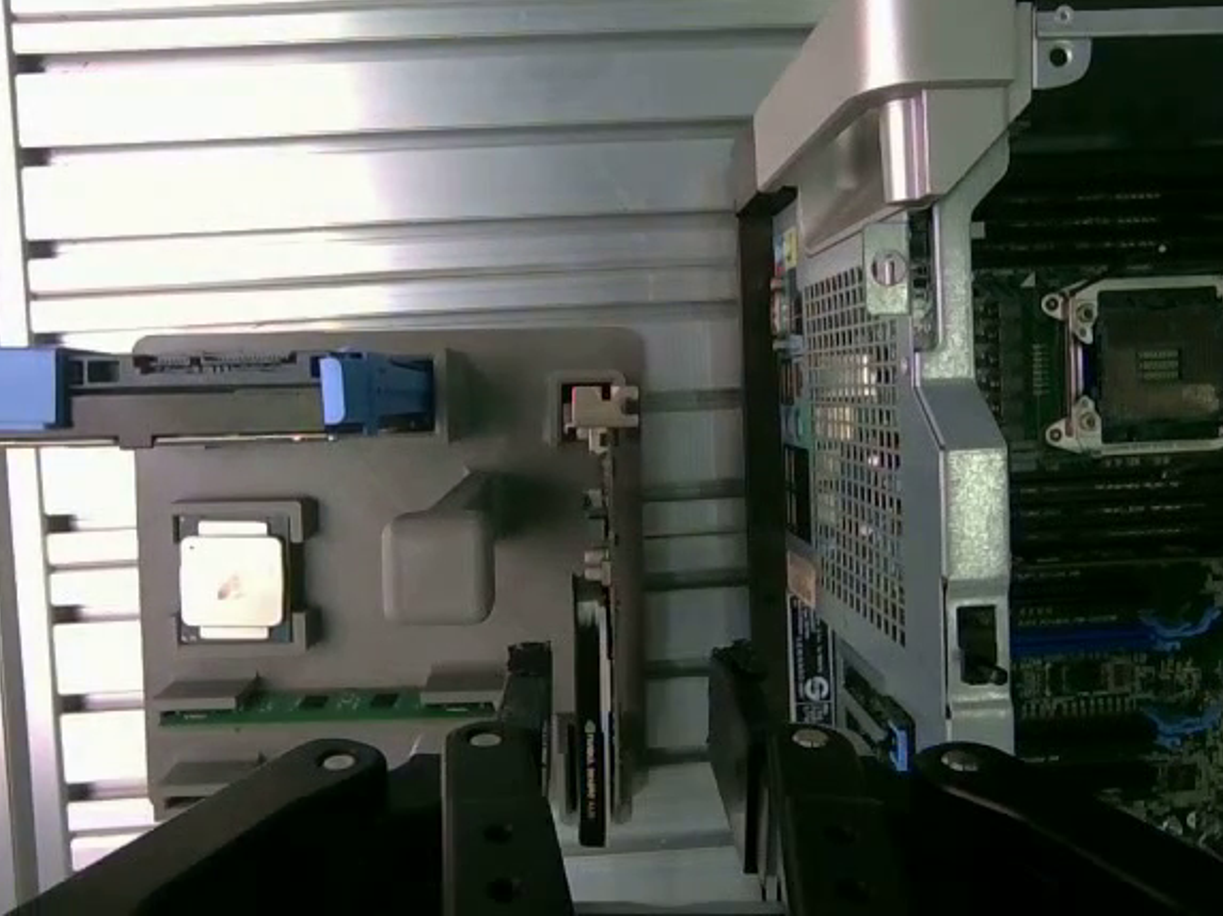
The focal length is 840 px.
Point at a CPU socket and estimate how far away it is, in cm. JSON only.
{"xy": [1168, 370], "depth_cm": 35.7}
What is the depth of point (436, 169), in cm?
36.7
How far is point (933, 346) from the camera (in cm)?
22.0
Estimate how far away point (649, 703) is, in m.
0.376
